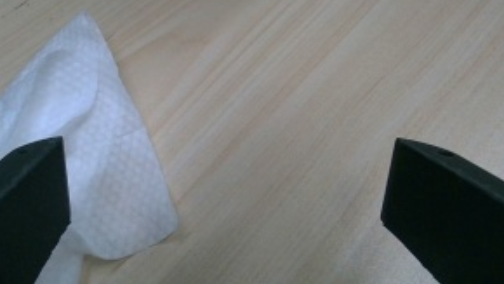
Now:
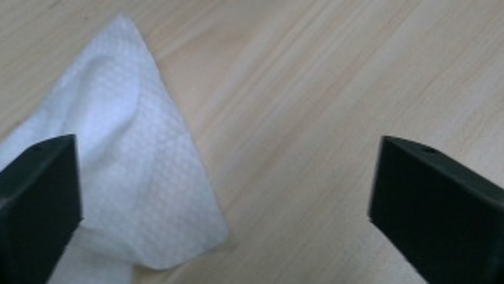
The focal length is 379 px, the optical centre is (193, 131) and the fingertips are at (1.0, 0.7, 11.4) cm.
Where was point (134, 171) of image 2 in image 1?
[88, 164]
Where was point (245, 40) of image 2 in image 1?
[205, 43]
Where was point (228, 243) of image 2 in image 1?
[179, 233]
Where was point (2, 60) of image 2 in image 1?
out of view
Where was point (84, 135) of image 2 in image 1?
[40, 127]
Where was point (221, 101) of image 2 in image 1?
[179, 99]
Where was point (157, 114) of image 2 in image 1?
[114, 109]
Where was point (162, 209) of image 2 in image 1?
[115, 202]
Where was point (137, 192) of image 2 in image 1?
[90, 184]
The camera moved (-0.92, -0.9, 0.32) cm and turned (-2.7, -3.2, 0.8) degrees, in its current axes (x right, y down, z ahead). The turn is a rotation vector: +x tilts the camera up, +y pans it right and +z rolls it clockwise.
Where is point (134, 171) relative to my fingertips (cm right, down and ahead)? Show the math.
In image 1: (88, 164)
Lens distortion: small
With the camera's turn undone = (88, 164) rotated by (2.7, 3.2, -0.8) degrees = (111, 147)
Parallax in y = 147 − 171 = -24 px
Pixels from centre = 147 − 131 = 16 px
Depth = (focal length × move down − pixels from centre × move ahead) / parallax = (379 × (-0.9) − 16 × 0.32) / (-24) = (-341.1 − 5.12) / (-24) = -346.22 / (-24) = 14.4 cm
Right of the camera = (x − centre x) × depth / focal length = (134 − 193) × 14.4 / 379 = -2.2 cm
Down from the camera = (y − centre y) × depth / focal length = (171 − 131) × 14.4 / 379 = 1.5 cm
Offset = (right, down, depth) − fingertips = (-2.2, 1.5, 14.4) − (1.0, 0.7, 11.4) = (-3.2, 0.8, 3.0) cm
Between the fingers? no
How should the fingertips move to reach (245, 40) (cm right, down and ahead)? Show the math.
In image 1: (205, 43)
Lens distortion: small
With the camera's turn undone = (205, 43) rotated by (2.7, 3.2, -0.8) degrees = (225, 23)
Parallax in x = 225 − 245 = -20 px
Pixels from centre = 225 − 193 = 32 px
Depth = (focal length × move right − pixels from centre × move ahead) / parallax = (379 × (-0.92) − 32 × 0.32) / (-20) = (-348.68 − 10.24) / (-20) = -358.92 / (-20) = 17.9 cm
Right of the camera = (x − centre x) × depth / focal length = (245 − 193) × 17.9 / 379 = 2.5 cm
Down from the camera = (y − centre y) × depth / focal length = (40 − 131) × 17.9 / 379 = -4.3 cm
Offset = (right, down, depth) − fingertips = (2.5, -4.3, 17.9) − (1.0, 0.7, 11.4) = (1.5, -5.0, 6.5) cm
Between the fingers? no
